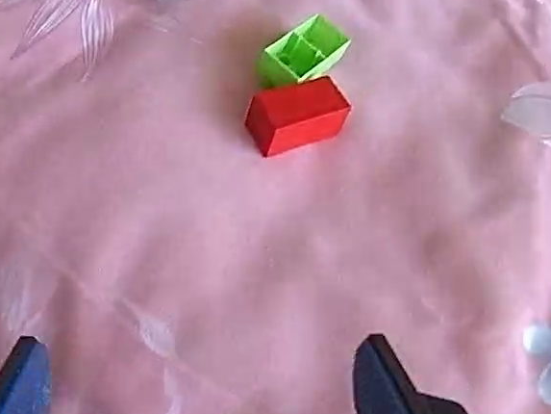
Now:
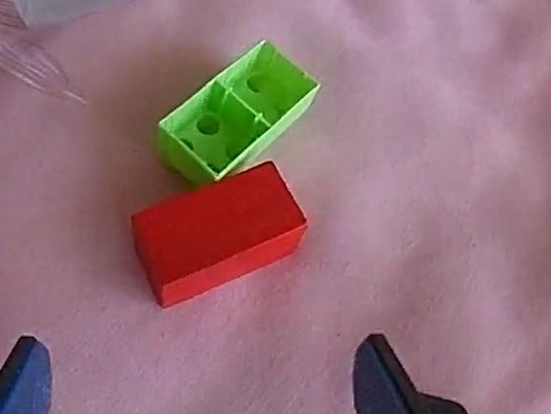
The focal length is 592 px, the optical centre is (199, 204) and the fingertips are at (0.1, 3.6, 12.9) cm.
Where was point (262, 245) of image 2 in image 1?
[327, 115]
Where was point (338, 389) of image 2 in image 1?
[371, 207]
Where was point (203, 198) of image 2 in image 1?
[291, 91]
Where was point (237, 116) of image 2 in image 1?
[306, 51]
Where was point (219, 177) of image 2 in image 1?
[300, 80]
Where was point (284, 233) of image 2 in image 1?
[339, 110]
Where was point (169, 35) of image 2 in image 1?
[252, 11]
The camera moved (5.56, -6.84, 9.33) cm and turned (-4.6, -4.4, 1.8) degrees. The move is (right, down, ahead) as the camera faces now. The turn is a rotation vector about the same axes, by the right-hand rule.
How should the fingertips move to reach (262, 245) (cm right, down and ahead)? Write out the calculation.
In image 1: (327, 115)
Lens distortion: small
Without the rotation = (327, 115) rotated by (4.6, 4.4, -1.8) degrees = (374, 59)
Parallax in y = 59 - 245 = -186 px
Pixels from centre = 59 - 204 = -145 px
Depth = (focal length × move down - pixels from centre × move ahead) / parallax = (592 × (-6.84) - (-145) × 9.33) / (-186) = (-4049.28 - (-1352.85)) / (-186) = -2696.43 / (-186) = 14.5 cm
Right of the camera = (x - centre x) × depth / focal length = (262 - 199) × 14.5 / 592 = 1.5 cm
Down from the camera = (y - centre y) × depth / focal length = (245 - 204) × 14.5 / 592 = 1.0 cm
Offset = (right, down, depth) - fingertips = (1.5, 1.0, 14.5) - (0.1, 3.6, 12.9) = (1.4, -2.6, 1.6) cm
Would the fingertips close on that exact spot? no
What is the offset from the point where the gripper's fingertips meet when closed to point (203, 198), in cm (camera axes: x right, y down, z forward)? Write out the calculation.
In image 1: (291, 91)
Lens distortion: small
Without the rotation = (291, 91) rotated by (4.6, 4.4, -1.8) degrees = (336, 35)
Parallax in y = 35 - 198 = -163 px
Pixels from centre = 35 - 204 = -169 px
Depth = (focal length × move down - pixels from centre × move ahead) / parallax = (592 × (-6.84) - (-169) × 9.33) / (-163) = (-4049.28 - (-1576.77)) / (-163) = -2472.51 / (-163) = 15.2 cm
Right of the camera = (x - centre x) × depth / focal length = (203 - 199) × 15.2 / 592 = 0.1 cm
Down from the camera = (y - centre y) × depth / focal length = (198 - 204) × 15.2 / 592 = -0.2 cm
Offset = (right, down, depth) - fingertips = (0.1, -0.2, 15.2) - (0.1, 3.6, 12.9) = (0.0, -3.8, 2.3) cm
Would the fingertips close on that exact spot? no
